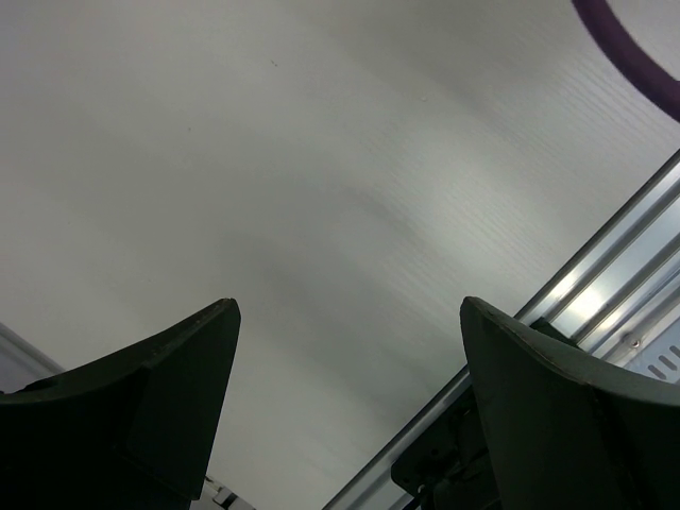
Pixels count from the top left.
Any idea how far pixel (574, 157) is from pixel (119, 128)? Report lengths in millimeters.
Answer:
Straight line: 357 mm.
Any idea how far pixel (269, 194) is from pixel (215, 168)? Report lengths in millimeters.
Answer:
Straight line: 49 mm.
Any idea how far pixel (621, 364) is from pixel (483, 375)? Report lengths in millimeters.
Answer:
Straight line: 290 mm.
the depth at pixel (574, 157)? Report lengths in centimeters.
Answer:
Pixel (574, 157) sits about 30.5 cm away.
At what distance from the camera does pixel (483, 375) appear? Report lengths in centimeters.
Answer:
The depth is 12.1 cm.
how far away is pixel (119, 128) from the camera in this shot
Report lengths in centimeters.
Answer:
The camera is 33.6 cm from pixel (119, 128).
